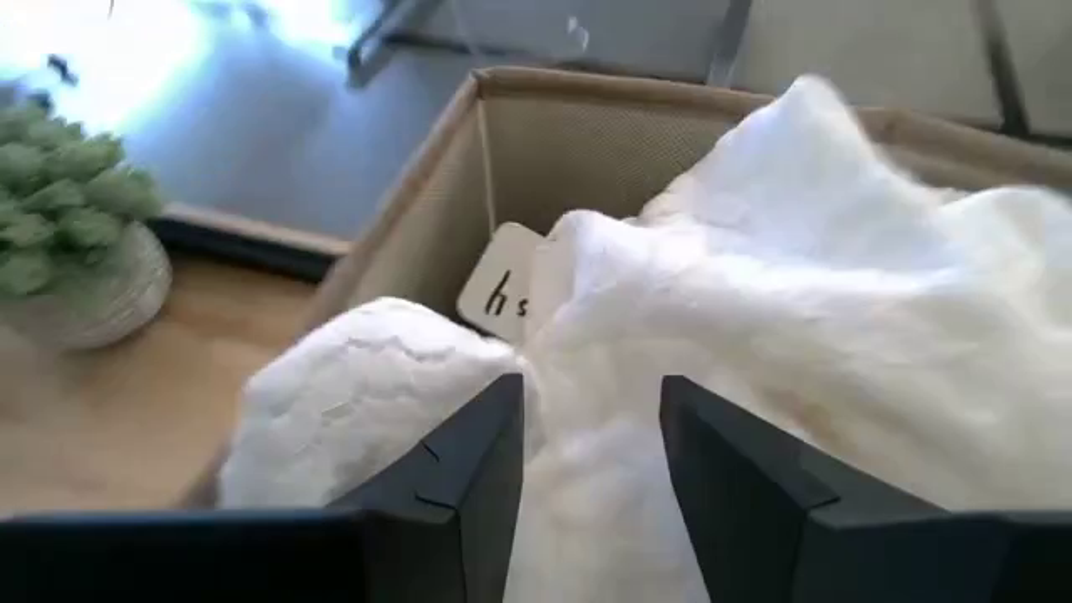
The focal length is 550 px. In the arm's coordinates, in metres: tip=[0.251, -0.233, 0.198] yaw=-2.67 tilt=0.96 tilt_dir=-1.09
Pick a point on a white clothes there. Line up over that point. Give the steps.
White clothes there: pixel (704, 335)
Where the gripper would land: (591, 438)
Offset right in the image ≈ 0.028 m
Offset up in the image ≈ 0.022 m
Image right, in the arm's axes = (cos(yaw), sin(yaw)) = (cos(-2.67), sin(-2.67)) = (-0.891, -0.454)
Image up, in the arm's axes = (-sin(yaw), cos(yaw)) = (0.454, -0.891)
Move = offset right · image right + offset up · image up = 0.028 · (-0.891, -0.454) + 0.022 · (0.454, -0.891) = (-0.015, -0.032) m
New position = tip + move = (0.251, -0.233) + (-0.015, -0.032) = (0.236, -0.265) m
Length of the move = √((-0.015)² + (-0.032)²) = 0.035 m
Already lined up (within 0.02 m)? 0.035 ≥ 0.02, so no
